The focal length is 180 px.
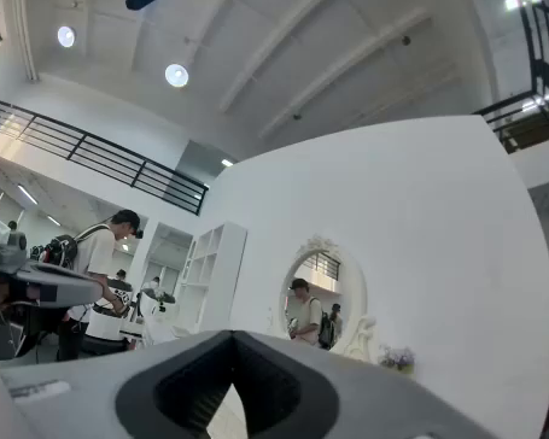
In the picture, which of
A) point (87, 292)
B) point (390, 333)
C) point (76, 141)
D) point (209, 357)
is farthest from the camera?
point (76, 141)

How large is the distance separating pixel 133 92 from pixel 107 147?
5.845 ft

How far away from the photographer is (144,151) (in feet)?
11.549

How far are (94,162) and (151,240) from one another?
83.41 inches

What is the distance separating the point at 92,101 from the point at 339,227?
5.932m

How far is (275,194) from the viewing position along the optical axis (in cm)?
173.7

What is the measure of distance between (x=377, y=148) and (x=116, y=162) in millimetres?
4333

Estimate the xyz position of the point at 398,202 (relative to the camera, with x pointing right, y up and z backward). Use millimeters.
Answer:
(606, 92, -838)

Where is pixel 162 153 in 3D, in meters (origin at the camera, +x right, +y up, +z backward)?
(-2.708, 1.719, -3.873)

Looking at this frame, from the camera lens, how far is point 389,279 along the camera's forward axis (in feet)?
2.354

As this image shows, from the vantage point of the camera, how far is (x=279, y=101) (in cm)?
471.9

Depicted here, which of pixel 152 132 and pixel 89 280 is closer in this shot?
pixel 89 280

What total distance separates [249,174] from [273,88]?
341.6 centimetres

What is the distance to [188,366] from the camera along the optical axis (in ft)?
0.184

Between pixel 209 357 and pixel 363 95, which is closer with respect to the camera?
pixel 209 357

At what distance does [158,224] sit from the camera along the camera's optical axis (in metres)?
3.161

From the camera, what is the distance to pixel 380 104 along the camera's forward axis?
13.984 ft

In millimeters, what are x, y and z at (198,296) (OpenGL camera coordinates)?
(-789, -817, -1702)

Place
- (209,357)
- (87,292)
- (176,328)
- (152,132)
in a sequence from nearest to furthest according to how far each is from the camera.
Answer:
(209,357) → (87,292) → (176,328) → (152,132)

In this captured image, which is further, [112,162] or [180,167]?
[180,167]

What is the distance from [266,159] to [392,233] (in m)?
1.831

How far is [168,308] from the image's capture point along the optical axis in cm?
207.4

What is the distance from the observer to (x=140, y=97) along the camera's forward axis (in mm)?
3443
